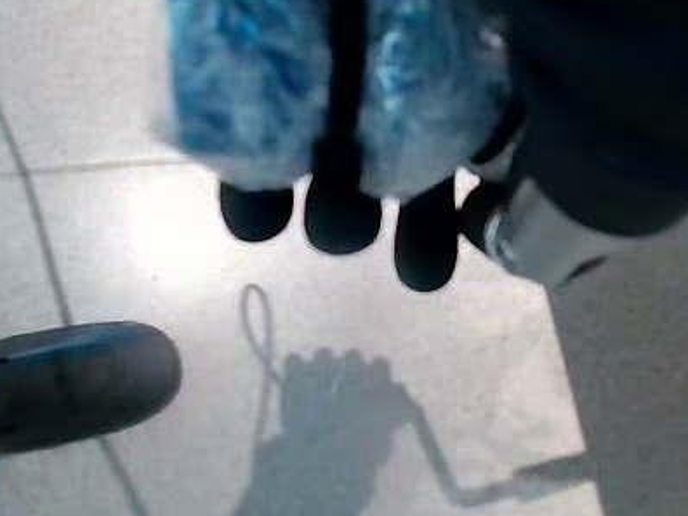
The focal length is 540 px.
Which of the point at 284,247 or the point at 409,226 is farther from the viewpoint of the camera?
the point at 284,247

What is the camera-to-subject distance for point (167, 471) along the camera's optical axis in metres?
0.358

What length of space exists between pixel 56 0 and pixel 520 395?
0.456 metres

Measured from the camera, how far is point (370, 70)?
3.20 inches

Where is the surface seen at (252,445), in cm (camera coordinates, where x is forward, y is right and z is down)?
(36.9, -6.1, 12.6)

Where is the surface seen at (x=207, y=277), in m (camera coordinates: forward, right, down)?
(0.397, -0.095, 0.014)

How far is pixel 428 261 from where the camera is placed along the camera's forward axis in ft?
0.440

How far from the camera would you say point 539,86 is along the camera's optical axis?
0.233 feet

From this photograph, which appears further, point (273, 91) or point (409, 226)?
point (409, 226)

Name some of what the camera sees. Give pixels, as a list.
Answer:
- blue-white grip (221,47)

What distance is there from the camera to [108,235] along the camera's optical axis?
395 millimetres

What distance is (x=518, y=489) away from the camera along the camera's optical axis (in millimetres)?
390

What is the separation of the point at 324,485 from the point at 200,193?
8.87 inches

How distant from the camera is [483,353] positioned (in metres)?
0.413

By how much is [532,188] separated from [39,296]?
1.206ft

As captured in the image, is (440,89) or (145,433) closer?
(440,89)

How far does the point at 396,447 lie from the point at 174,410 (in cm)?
15.3

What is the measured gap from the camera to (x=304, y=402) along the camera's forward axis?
0.382 meters
